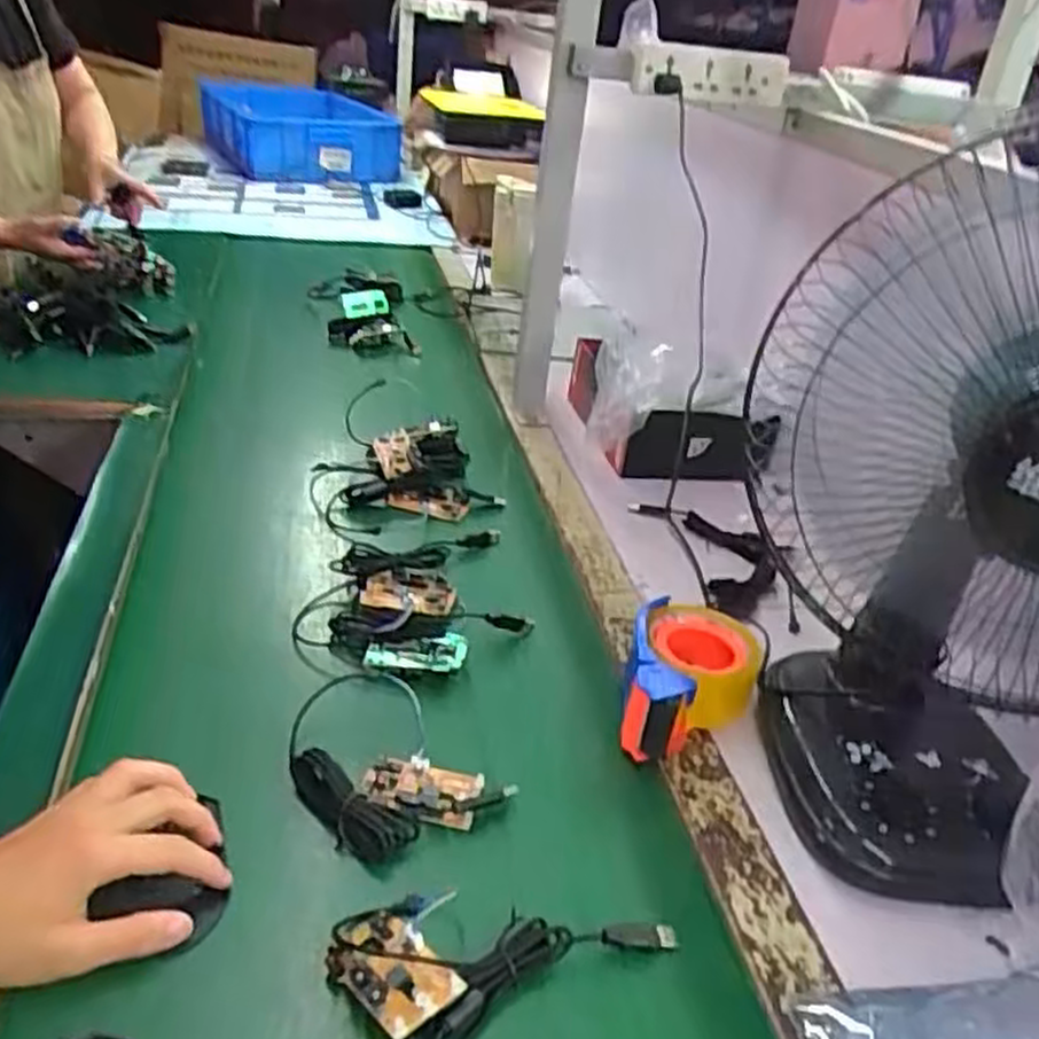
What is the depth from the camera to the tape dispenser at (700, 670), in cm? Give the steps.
Edge pixels: (663, 597), (662, 759)
Physical size across the view: about 12.5 cm
Size in the image = sqrt((663 - 662)^2 + (759 - 597)^2) = 162 px
Focal length: about 910 px
Depth = focal length * physical size / size in the image = 910 * 12.5 / 162 = 70.2 cm
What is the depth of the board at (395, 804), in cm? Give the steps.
Edge pixels: (323, 685), (473, 826)
Physical size across the view: about 14.1 cm
Size in the image = sqrt((473 - 323)^2 + (826 - 685)^2) = 206 px
Depth = focal length * physical size / size in the image = 910 * 14.1 / 206 = 62.3 cm
